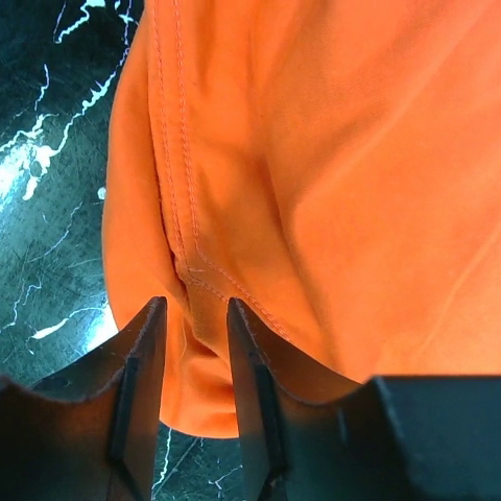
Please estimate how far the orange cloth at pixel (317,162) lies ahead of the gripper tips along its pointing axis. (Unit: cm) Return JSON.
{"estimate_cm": 3.4}
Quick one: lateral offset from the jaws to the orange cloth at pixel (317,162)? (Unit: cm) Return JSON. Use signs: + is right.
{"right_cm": 4.2}
